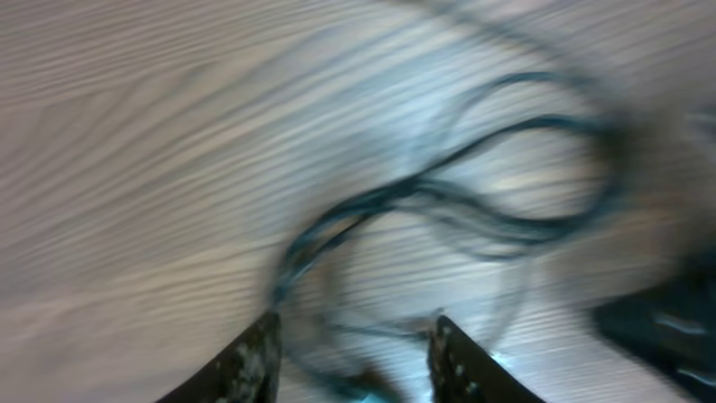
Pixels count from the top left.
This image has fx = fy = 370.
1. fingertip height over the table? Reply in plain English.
The drop is 5.6 inches.
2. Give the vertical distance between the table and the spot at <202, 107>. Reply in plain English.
It's 0.0 inches up.
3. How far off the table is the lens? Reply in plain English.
The camera is at 9.2 inches.
